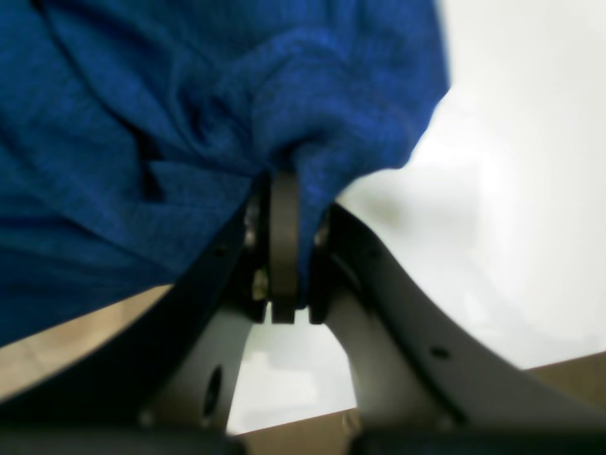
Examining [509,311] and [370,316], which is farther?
[509,311]

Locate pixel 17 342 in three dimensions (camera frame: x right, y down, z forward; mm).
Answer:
(-129, 52, 151)

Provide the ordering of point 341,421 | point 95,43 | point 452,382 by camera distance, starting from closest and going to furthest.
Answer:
point 452,382 < point 95,43 < point 341,421

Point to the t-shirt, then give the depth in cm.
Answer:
(79,126), 11.9 cm

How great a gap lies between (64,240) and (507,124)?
0.545 ft

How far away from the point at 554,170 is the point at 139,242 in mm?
151

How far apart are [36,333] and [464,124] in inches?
7.63

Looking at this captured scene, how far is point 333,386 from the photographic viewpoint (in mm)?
157

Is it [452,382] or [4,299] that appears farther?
[4,299]

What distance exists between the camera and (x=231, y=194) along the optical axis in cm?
12.5

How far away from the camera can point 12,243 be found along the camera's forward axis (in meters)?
0.128

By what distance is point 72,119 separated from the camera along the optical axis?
0.387 feet

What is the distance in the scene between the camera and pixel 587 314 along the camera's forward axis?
0.452ft

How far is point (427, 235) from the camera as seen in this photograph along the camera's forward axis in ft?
0.435

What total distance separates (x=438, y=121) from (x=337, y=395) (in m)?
0.124

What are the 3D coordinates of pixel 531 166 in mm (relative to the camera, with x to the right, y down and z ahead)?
(80, -21, 123)

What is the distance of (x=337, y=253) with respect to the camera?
8.6cm

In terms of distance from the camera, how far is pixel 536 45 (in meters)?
0.112
